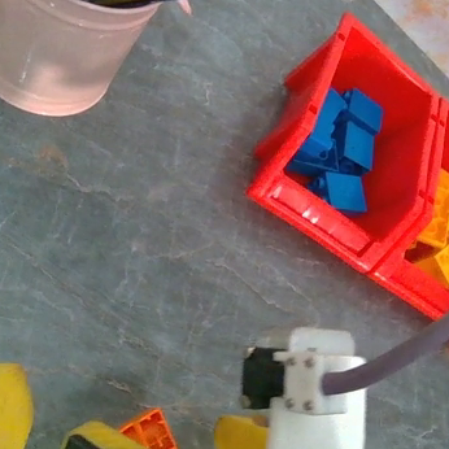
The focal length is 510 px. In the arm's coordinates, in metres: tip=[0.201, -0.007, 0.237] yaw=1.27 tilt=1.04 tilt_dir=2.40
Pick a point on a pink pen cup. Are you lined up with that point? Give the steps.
Pink pen cup: at (47, 48)
Where the gripper would land if it went straight down: (24, 418)
Offset right in the image ≈ -0.036 m (as if seen from straight overhead; perspective puts the point's pixel right of the landing spot)
Offset up in the image ≈ 0.183 m
Image right, in the arm's axes = (cos(yaw), sin(yaw)) = (cos(1.27), sin(1.27)) = (0.296, 0.955)
Image up, in the arm's axes = (-sin(yaw), cos(yaw)) = (-0.955, 0.296)
Move = offset right * image right + offset up * image up = -0.036 * (0.296, 0.955) + 0.183 * (-0.955, 0.296) = (-0.185, 0.020) m
Goal = tip + move = (0.201, -0.007) + (-0.185, 0.020) = (0.016, 0.013) m
Distance to move = sqrt((-0.185)^2 + 0.020^2) = 0.186 m
Lined up (within 0.02 m)? 0.186 >= 0.02, so no
